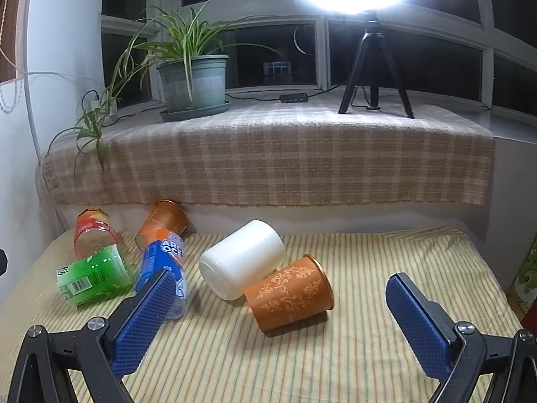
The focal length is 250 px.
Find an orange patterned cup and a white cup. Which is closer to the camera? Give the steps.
Orange patterned cup: at (291, 293), depth ≈ 25.3 cm
White cup: at (243, 264), depth ≈ 28.8 cm
Comparison: 25.3 < 28.8
Closer: orange patterned cup
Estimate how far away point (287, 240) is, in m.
0.427
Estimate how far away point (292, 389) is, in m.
0.200
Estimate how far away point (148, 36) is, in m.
0.869
